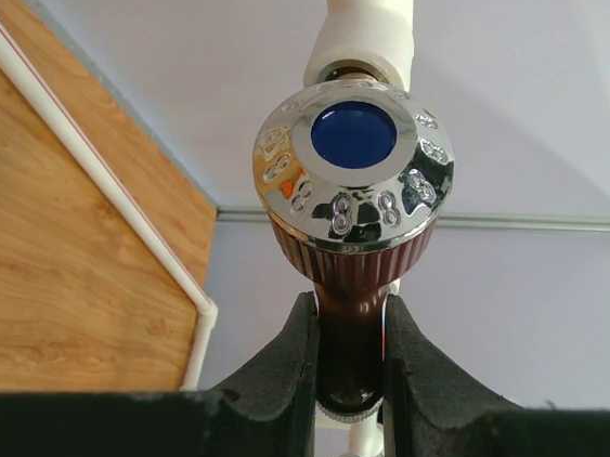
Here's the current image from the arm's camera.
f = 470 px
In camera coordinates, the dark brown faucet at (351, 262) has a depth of 0.089 meters.
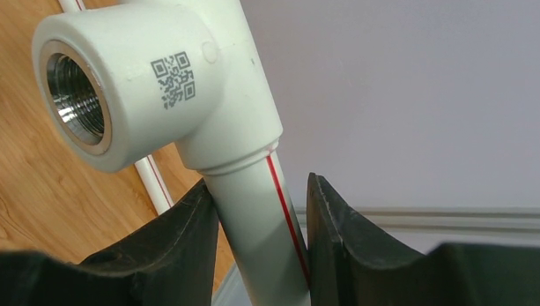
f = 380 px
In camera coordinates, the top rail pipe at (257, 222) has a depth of 0.120 meters.
